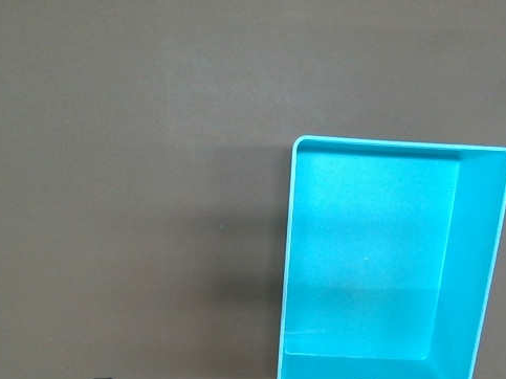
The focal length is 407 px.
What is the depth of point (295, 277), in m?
0.568
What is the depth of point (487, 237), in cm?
46.9
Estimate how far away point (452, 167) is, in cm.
53.3
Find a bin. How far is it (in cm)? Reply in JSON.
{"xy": [388, 264], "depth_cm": 56.4}
